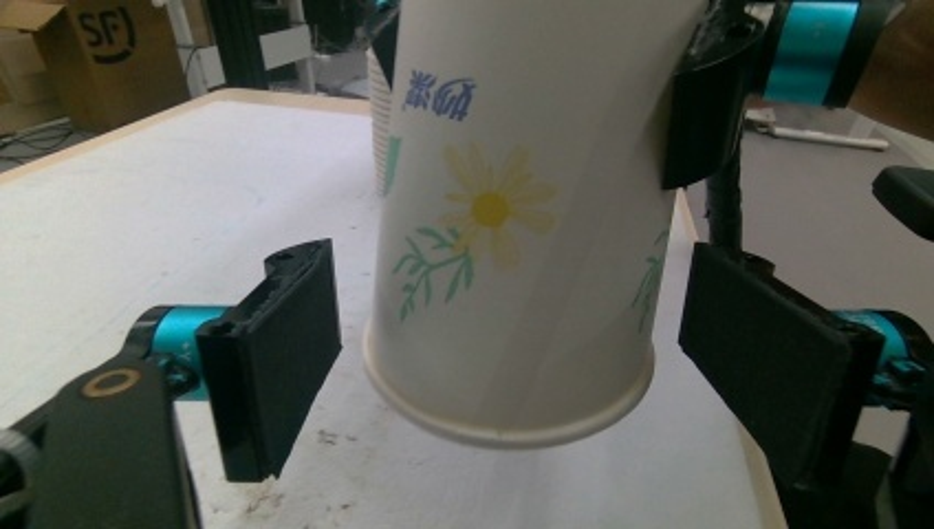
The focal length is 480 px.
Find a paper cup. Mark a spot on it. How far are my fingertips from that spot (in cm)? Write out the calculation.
Where the fingertips would meet: at (507, 295), depth ≈ 11.4 cm
Paper cup: at (523, 230), depth ≈ 8.3 cm
Ahead = object depth − fingertip depth = 8.3 − 11.4 = -3.1 cm
Right of the fingertips ≈ 0.0 cm
Down from the fingertips ≈ -1.3 cm
Total distance = √(ahead² + right² + down²) = √((-3.1)² + 0.0² + (-1.3)²) = 3.4 cm
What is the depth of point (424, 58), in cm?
8.2
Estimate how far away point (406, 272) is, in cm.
9.4
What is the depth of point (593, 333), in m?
0.091
